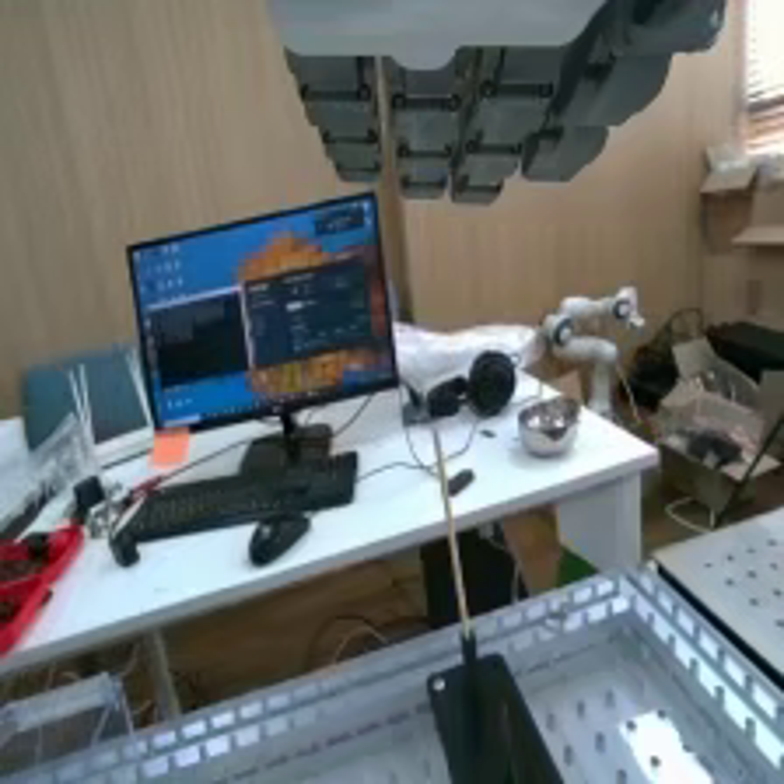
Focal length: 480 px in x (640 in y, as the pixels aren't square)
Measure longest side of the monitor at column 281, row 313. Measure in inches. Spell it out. Twenty-two inches.
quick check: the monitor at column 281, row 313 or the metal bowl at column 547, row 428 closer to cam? The metal bowl.
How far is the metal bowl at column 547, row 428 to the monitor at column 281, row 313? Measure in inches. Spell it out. Twenty-three inches.
